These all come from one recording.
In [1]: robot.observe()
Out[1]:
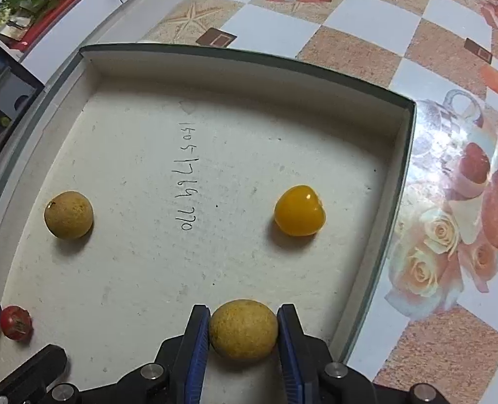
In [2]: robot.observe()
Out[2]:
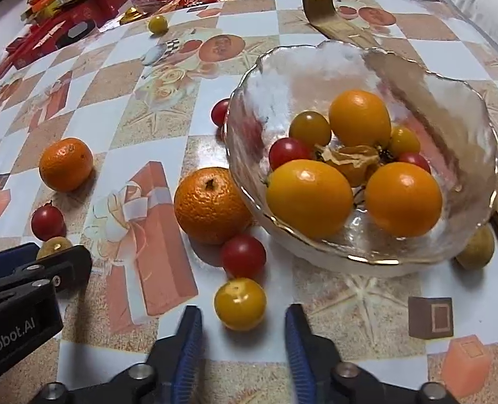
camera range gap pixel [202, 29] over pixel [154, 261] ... 0.13m.
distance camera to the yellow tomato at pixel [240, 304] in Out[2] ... 0.11m.
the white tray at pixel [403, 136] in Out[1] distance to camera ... 0.12m.
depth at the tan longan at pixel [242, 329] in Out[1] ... 0.10m.
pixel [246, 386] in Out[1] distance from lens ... 0.11m.
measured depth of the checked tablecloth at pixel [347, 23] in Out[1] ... 0.18m.
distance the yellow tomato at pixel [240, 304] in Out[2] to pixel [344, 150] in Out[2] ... 0.08m.
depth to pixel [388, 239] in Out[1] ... 0.10m.
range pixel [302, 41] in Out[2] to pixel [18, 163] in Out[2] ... 0.28m.
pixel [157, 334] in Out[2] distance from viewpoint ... 0.13m.
